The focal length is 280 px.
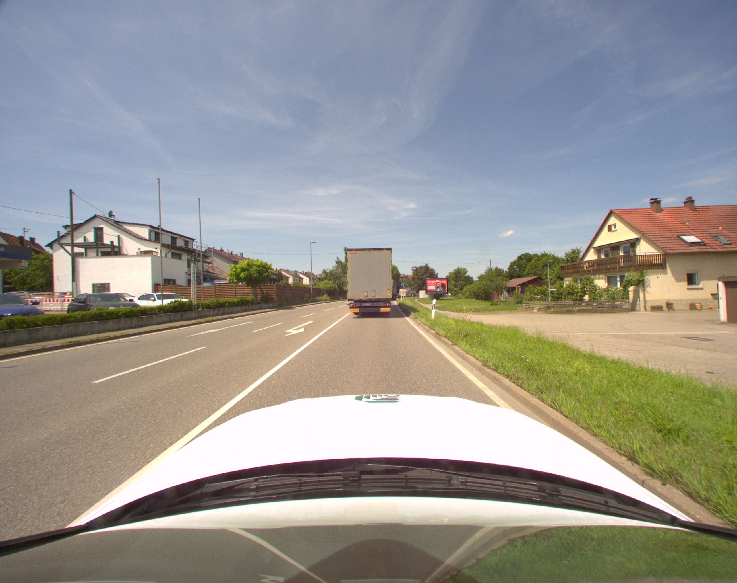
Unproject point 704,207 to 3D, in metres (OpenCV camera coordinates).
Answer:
(31.13, -7.67, 25.95)

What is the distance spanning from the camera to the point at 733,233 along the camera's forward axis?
2275 centimetres

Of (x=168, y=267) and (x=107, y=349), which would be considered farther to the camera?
(x=168, y=267)

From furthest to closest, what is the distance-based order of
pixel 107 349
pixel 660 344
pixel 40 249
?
pixel 40 249 > pixel 660 344 > pixel 107 349

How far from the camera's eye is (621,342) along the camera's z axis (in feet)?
33.6

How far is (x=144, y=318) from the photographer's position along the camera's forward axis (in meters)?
12.2

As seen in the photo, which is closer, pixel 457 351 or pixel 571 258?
pixel 457 351

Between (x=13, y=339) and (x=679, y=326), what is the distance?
26.5 meters

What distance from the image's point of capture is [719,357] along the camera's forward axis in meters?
7.83

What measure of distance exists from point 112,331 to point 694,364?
61.8 ft

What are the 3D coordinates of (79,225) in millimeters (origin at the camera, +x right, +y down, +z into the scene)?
(-32975, -7125, 30866)

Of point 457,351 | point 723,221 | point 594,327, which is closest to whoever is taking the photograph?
point 457,351

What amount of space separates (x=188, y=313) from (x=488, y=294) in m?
41.3

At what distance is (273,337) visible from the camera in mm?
9262

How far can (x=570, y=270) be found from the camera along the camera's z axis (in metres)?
29.5

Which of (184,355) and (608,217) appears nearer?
(184,355)

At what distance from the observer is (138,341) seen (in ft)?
29.2

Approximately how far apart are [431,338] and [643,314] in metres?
20.9

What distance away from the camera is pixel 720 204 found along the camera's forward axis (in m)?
26.1

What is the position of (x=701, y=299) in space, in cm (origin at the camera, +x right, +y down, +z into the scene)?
(2592, 77, 2177)

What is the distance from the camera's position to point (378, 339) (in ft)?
28.3

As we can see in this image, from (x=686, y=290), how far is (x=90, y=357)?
3507 cm

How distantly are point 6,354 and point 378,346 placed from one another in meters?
9.14
